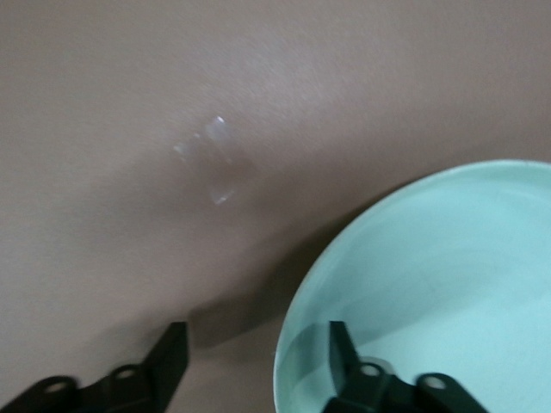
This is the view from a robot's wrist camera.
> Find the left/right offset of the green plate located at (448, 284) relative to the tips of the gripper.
8.4 cm to the right.
